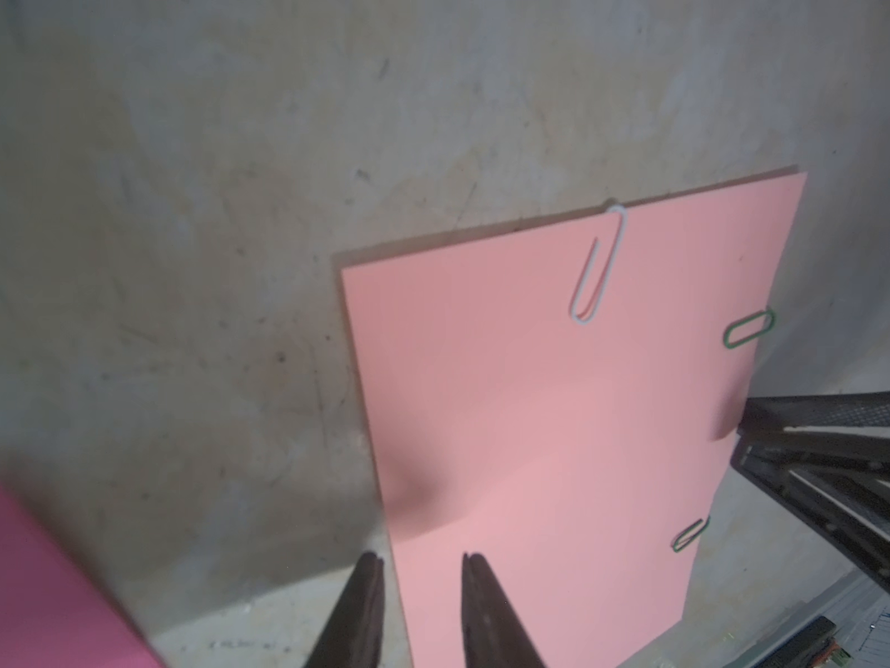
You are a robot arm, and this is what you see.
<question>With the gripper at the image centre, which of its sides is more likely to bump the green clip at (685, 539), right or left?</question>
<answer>right</answer>
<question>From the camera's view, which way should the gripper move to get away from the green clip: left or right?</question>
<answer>left</answer>
